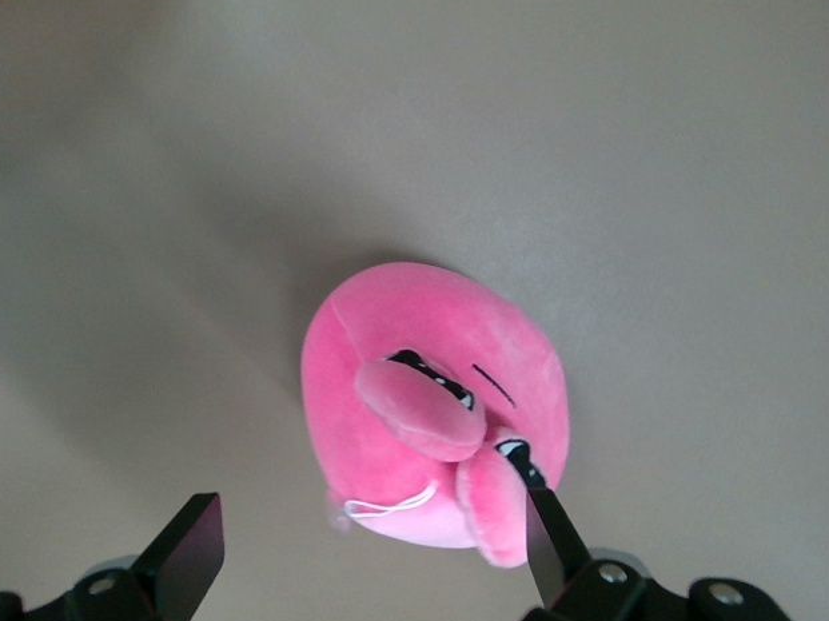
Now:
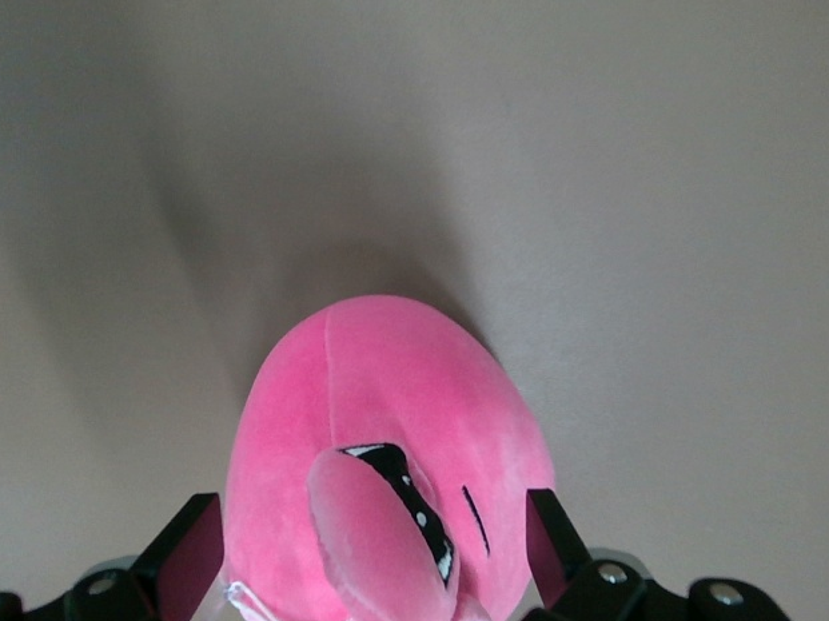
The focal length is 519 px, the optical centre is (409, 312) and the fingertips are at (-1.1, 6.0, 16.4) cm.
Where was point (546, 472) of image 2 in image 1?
[539, 338]
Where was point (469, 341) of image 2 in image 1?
[442, 271]
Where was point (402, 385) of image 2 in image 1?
[399, 314]
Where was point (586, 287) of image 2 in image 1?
[517, 197]
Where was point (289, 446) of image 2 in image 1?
[340, 389]
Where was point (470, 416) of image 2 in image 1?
[457, 315]
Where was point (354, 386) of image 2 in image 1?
[367, 330]
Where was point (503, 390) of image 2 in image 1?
[479, 292]
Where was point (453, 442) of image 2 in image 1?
[452, 337]
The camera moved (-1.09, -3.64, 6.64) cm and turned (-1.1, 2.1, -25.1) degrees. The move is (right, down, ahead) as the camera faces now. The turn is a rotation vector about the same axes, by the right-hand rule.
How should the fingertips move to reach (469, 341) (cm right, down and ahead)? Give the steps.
Same point in image 1: (442, 271)
Lens distortion: small
Corrected for the turn = (442, 271) rotated by (1.1, -2.1, 25.1) degrees = (440, 275)
Parallax in y = 275 - 341 = -66 px
Pixels from centre = 275 - 312 = -37 px
Depth = (focal length × move down - pixels from centre × move ahead) / parallax = (519 × (-3.64) - (-37) × 6.64) / (-66) = (-1889.16 - (-245.68)) / (-66) = -1643.48 / (-66) = 24.9 cm
Right of the camera = (x - centre x) × depth / focal length = (469 - 409) × 24.9 / 519 = 2.9 cm
Down from the camera = (y - centre y) × depth / focal length = (341 - 312) × 24.9 / 519 = 1.4 cm
From the fingertips = (right, down, depth) - fingertips = (2.9, 1.4, 24.9) - (-1.1, 6.0, 16.4) = (4.0, -4.6, 8.5) cm
If I closed now, would that point be between the fingertips? no
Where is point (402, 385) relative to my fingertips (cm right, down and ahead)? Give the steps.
Same point in image 1: (399, 314)
Lens distortion: small
Corrected for the turn = (399, 314) rotated by (1.1, -2.1, 25.1) degrees = (383, 296)
Parallax in y = 296 - 385 = -89 px
Pixels from centre = 296 - 312 = -16 px
Depth = (focal length × move down - pixels from centre × move ahead) / parallax = (519 × (-3.64) - (-16) × 6.64) / (-89) = (-1889.16 - (-106.24)) / (-89) = -1782.92 / (-89) = 20.0 cm
Right of the camera = (x - centre x) × depth / focal length = (402 - 409) × 20.0 / 519 = -0.3 cm
Down from the camera = (y - centre y) × depth / focal length = (385 - 312) × 20.0 / 519 = 2.8 cm
From the fingertips = (right, down, depth) - fingertips = (-0.3, 2.8, 20.0) - (-1.1, 6.0, 16.4) = (0.8, -3.2, 3.6) cm
If I closed now, would that point be between the fingertips? no
